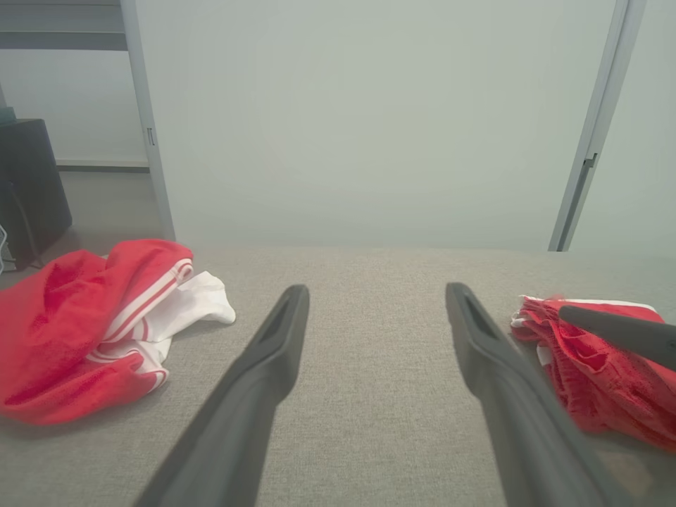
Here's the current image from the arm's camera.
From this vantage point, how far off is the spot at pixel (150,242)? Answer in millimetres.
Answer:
351
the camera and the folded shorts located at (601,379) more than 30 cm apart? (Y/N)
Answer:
N
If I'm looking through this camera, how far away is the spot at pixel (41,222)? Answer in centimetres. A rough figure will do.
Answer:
145
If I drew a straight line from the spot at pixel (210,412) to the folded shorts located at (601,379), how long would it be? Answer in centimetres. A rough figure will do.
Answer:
25
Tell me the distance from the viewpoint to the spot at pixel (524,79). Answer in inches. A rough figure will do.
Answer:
28
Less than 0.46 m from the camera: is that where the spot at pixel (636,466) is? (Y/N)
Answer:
Y
